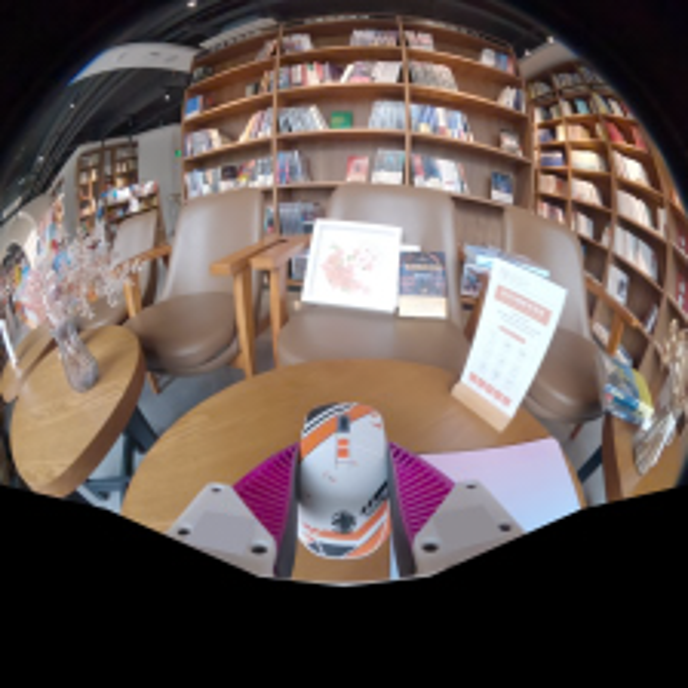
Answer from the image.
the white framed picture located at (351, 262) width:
0.289 m
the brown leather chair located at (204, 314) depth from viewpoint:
0.795 m
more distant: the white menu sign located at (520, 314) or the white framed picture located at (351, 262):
The white framed picture
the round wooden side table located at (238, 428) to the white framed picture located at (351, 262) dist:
0.637 m
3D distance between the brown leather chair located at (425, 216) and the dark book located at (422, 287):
0.255 m
